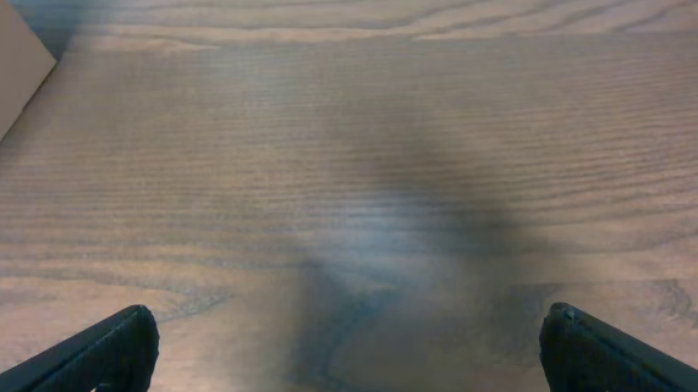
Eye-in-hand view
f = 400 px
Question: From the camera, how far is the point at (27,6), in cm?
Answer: 31.1

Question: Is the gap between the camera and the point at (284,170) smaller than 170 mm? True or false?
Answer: false

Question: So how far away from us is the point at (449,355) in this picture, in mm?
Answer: 177

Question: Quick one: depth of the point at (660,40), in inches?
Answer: 10.9

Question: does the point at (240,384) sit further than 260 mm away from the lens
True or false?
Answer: false

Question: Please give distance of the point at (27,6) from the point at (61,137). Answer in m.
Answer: 0.156

